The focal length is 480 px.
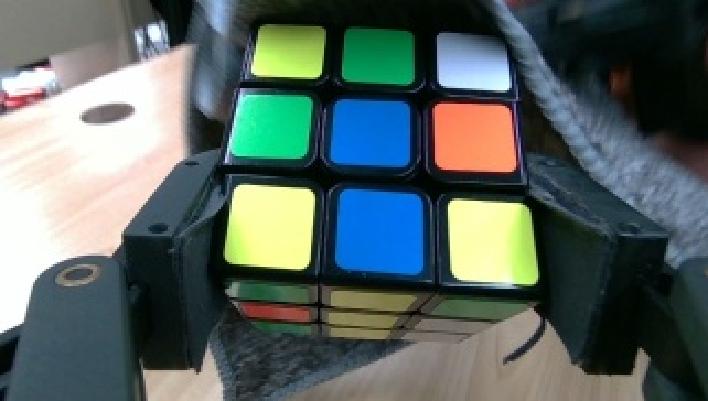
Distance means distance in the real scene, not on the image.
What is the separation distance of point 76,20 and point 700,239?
188.6cm

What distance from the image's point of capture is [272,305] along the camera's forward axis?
0.09 m

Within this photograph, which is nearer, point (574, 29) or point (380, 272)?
point (380, 272)

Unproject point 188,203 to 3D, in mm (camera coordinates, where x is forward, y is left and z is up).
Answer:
(78, 28, -1)

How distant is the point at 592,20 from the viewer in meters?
0.14

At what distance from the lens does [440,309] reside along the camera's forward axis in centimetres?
8.9

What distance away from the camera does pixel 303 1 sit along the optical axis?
0.345ft

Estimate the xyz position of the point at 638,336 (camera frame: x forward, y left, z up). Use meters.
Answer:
(0.074, -0.041, -0.020)

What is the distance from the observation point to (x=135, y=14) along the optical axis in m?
1.74

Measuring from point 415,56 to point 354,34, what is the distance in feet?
0.05

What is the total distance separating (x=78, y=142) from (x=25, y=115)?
3.58 inches

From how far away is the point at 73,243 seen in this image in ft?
0.93

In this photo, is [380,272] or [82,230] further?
[82,230]

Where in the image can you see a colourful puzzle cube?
[378, 177]

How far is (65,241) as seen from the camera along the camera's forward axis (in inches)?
11.19

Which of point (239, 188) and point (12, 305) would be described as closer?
point (239, 188)

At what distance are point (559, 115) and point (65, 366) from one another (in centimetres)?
12.0

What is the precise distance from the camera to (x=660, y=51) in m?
0.14
